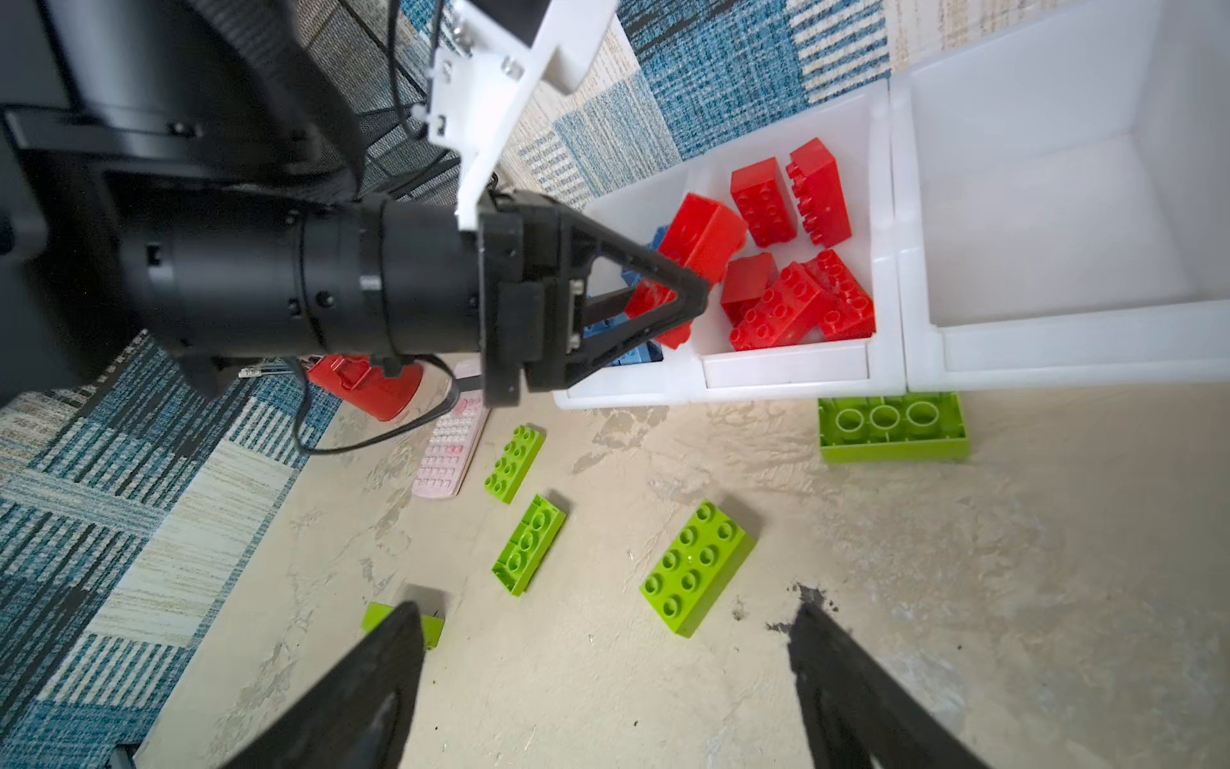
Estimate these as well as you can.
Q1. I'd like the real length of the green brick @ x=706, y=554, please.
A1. around 6.2 cm

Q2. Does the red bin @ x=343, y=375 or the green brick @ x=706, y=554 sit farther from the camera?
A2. the red bin

